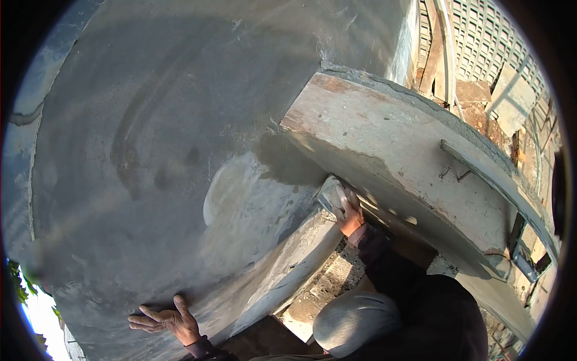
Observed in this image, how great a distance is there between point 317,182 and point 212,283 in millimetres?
376

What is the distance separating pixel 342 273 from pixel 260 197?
1.630 metres

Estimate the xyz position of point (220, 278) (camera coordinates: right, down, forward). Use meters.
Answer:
(-0.145, 0.194, 0.375)

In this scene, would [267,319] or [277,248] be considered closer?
[277,248]

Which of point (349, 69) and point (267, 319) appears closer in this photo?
point (349, 69)

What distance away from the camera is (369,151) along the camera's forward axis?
203 mm

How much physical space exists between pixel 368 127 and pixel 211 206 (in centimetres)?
24.0

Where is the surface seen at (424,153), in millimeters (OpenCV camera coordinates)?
(166, -48, 169)

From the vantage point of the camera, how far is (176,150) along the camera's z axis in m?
0.168

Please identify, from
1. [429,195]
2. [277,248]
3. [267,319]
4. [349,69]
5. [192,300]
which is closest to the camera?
[429,195]

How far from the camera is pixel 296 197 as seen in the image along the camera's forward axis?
46.5 centimetres

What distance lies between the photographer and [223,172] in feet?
0.788

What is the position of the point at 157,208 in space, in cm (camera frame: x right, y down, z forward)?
(-14.7, 1.6, 17.8)

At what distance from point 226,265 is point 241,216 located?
13.2 cm

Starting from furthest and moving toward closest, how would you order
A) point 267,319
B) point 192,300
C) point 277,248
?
1. point 267,319
2. point 277,248
3. point 192,300

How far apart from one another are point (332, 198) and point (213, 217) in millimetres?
309

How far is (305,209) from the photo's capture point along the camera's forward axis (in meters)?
0.554

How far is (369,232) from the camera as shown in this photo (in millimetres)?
414

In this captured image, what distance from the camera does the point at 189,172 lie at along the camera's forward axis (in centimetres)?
19.7

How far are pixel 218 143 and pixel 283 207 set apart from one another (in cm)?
25.9

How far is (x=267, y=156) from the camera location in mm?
298

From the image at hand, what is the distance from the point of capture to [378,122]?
202 millimetres
